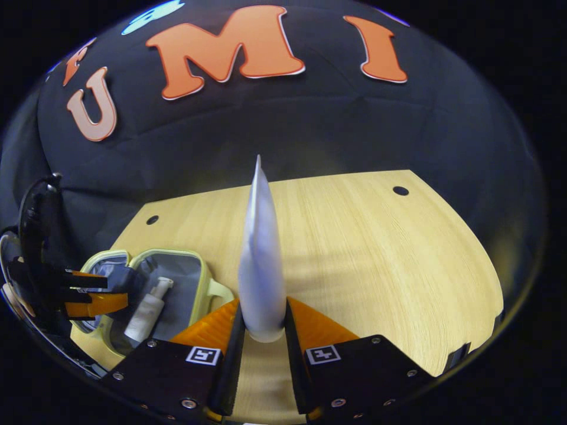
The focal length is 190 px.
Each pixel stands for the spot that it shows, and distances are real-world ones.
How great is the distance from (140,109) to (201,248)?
19.17 inches

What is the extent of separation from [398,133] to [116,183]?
1.02 m

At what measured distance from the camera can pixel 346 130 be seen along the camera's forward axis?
49.1 cm

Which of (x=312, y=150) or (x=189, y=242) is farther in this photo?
(x=312, y=150)

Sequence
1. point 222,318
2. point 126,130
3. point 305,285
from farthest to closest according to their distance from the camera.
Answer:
1. point 126,130
2. point 305,285
3. point 222,318

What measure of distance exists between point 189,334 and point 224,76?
52.8cm

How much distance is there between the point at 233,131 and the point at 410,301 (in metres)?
0.61

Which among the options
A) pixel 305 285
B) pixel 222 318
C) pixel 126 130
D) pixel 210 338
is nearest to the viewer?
pixel 210 338

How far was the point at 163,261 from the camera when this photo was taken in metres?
0.36

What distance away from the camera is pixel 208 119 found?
425 mm

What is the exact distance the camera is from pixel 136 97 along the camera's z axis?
30.8cm

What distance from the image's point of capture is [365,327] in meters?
0.25

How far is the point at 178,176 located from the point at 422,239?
0.75m

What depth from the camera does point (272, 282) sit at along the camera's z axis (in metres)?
0.10

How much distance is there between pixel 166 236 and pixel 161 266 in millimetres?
153

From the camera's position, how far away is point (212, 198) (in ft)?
2.07

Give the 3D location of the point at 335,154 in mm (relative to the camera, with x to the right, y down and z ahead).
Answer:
(166, -203, 561)

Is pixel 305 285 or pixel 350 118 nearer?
pixel 305 285

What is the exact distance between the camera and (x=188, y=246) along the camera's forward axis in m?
0.45

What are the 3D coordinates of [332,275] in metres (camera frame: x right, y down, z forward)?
(0.099, 0.137, 0.346)

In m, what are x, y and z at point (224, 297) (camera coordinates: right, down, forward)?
(-0.099, 0.169, 0.292)

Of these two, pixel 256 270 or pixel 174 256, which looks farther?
pixel 174 256

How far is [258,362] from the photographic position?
8.29 inches
